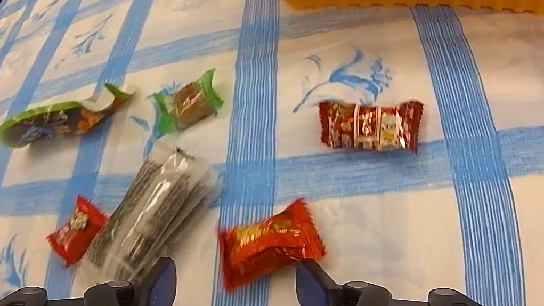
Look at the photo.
Someone sees this photo directly on a screen. Which half, right or left, should they look at to find the long green packet at (59, 122)? Answer in JSON.
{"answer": "left"}
Where should a highlight box go to cover the small red candy at (75, 235), right or left? Answer in JSON.
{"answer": "left"}
If a vertical crop line were drawn between the long green packet at (59, 122) and the small green candy at (188, 106), which side, right or left, should you keep to retain the long green packet at (59, 122)? Answer in JSON.
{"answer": "left"}
By the rule that equal-sized things look smaller with distance, which of two equal-sized objects at these positions would seem largest, the long green packet at (59, 122) or the dark red candy at (370, 125)? Answer in JSON.
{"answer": "the dark red candy"}
Gust hitting the dark red candy at (370, 125) on its centre-facing side: would it move right or left in the photo? Answer in JSON.
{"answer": "right"}
